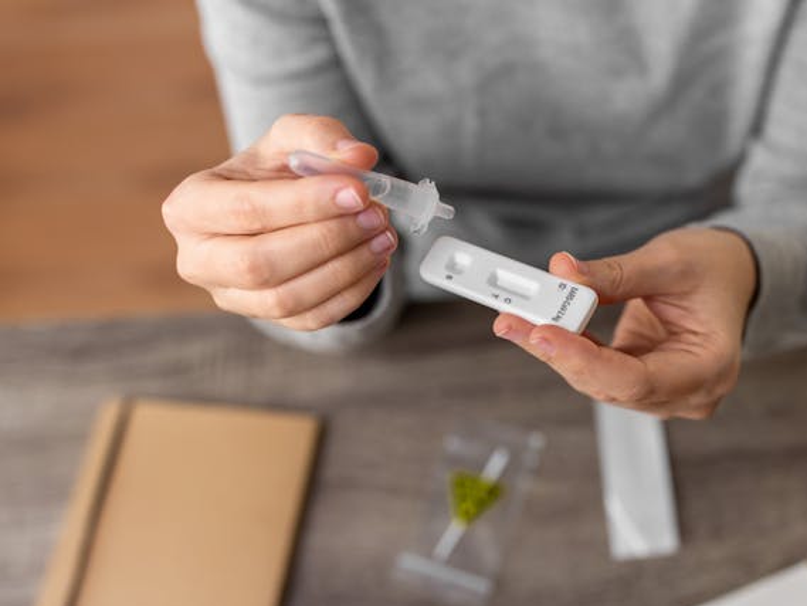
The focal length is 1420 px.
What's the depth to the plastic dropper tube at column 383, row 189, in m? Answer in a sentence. The depth of the plastic dropper tube at column 383, row 189 is 0.530 m.
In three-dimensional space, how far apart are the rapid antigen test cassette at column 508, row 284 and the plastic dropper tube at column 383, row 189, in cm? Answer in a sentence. In the real scene, the rapid antigen test cassette at column 508, row 284 and the plastic dropper tube at column 383, row 189 are separated by 5.9 cm, point to point.
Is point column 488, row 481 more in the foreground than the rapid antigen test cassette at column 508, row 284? no
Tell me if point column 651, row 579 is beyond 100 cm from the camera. no
